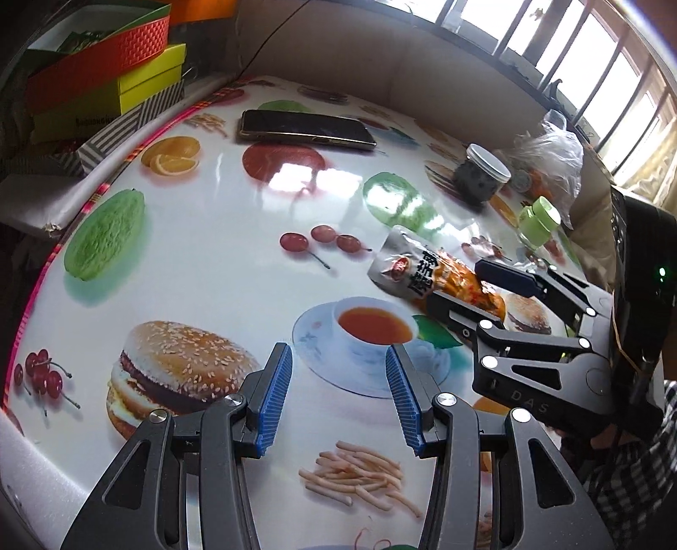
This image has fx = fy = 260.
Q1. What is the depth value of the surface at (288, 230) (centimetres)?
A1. 18.7 centimetres, roughly.

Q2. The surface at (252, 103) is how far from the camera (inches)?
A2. The surface at (252, 103) sits about 11.5 inches away.

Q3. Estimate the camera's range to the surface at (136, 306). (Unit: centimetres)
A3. It's 12.5 centimetres away.

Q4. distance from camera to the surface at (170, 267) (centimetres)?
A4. Its depth is about 14.5 centimetres.

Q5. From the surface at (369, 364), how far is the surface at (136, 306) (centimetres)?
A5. My estimate is 15.0 centimetres.

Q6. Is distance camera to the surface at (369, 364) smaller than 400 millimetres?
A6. Yep.

